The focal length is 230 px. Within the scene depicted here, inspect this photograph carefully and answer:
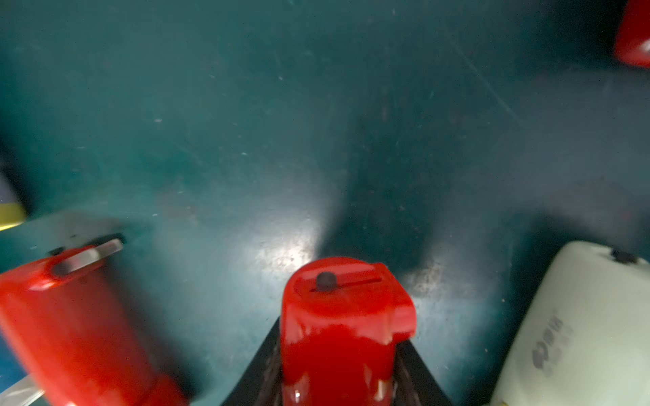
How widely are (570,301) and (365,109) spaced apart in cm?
9.6

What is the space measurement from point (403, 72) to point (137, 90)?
0.118 meters

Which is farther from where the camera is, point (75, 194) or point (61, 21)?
point (75, 194)

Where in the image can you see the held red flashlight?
(338, 316)

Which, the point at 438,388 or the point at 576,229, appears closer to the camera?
the point at 438,388

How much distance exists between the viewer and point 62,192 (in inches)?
4.99

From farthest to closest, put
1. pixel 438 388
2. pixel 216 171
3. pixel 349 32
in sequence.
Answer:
pixel 216 171, pixel 349 32, pixel 438 388

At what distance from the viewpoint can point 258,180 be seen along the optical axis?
10.6 centimetres

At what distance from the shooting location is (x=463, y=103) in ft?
0.279

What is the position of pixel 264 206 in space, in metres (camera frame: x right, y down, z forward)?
(-0.032, 0.004, 0.108)

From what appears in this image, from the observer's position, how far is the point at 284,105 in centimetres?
9.5

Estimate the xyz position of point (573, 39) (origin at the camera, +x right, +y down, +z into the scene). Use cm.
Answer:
(8.0, -4.9, 7.5)

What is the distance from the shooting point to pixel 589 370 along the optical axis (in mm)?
71

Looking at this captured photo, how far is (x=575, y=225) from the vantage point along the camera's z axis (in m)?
0.089

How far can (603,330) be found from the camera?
70mm

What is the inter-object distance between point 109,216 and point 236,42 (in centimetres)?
11.4

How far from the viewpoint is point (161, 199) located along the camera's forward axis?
0.117 m

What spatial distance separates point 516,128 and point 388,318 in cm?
7.9
